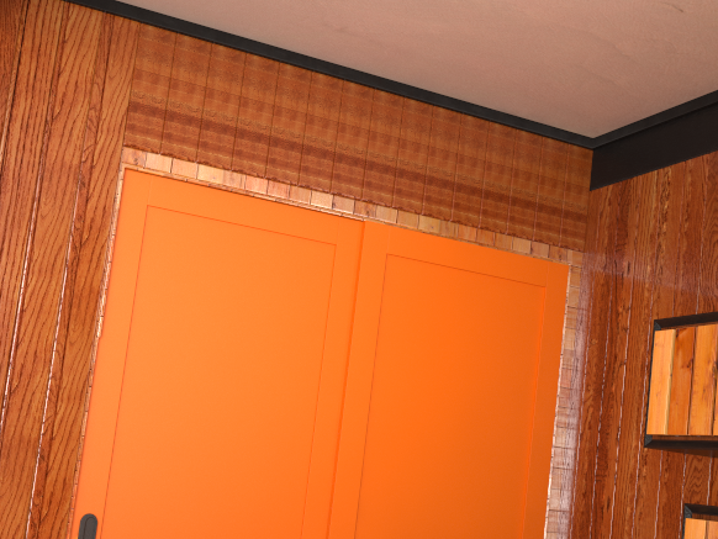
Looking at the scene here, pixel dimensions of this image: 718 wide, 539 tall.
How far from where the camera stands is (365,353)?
3.79m

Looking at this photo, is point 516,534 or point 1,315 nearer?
point 1,315

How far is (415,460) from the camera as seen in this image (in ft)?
12.6

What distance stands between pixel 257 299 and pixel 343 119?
70cm

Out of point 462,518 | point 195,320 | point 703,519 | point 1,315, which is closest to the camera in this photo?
point 703,519

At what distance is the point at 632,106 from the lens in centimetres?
389

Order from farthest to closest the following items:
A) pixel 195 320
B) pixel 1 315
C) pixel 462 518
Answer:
pixel 462 518, pixel 195 320, pixel 1 315

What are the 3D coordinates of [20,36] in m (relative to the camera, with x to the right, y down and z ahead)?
(-1.03, -0.71, 3.44)

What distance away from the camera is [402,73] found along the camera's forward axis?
152 inches

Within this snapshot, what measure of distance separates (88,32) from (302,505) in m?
1.67

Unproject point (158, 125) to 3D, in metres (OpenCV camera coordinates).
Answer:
(-0.64, -0.46, 3.58)

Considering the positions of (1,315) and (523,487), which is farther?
(523,487)

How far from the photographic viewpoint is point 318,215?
12.5 ft

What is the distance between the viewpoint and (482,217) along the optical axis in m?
4.04

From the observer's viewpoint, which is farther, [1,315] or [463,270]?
[463,270]

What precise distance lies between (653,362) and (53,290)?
1823mm

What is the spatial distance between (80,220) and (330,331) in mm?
906

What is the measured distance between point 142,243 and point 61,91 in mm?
523

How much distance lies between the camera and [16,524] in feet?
10.6

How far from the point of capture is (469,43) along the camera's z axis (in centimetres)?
353

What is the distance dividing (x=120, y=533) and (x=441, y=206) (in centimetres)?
159

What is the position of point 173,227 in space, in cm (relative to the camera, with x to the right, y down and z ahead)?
(-60, -13, 362)

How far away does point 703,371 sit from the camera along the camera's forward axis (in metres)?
3.00
